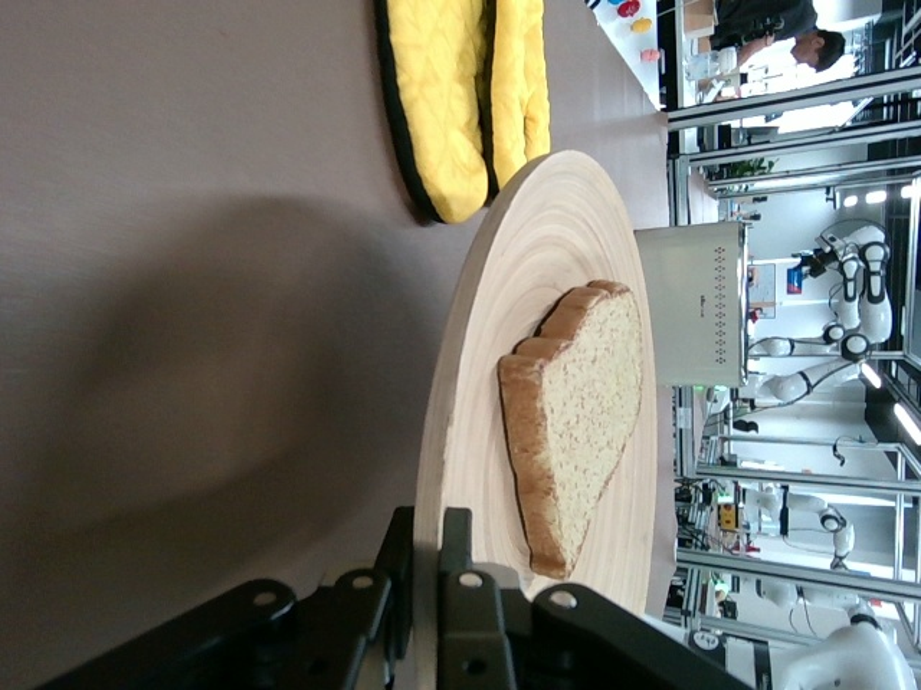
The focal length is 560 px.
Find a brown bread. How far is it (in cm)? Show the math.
Pixel: (583, 403)
Edge pixels: (565, 292), (580, 553)
Size in pixels = √((580 − 565)² + (553 − 292)²) = 261 px
Real size ≈ 11.4 cm
Depth = focal length × real size ÷ size in pixels = 560 × 11.4 ÷ 261 = 24.5 cm
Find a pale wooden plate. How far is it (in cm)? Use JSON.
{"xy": [533, 243], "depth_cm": 21.9}
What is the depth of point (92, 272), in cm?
16.5
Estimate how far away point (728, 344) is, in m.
0.798
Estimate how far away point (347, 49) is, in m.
0.273
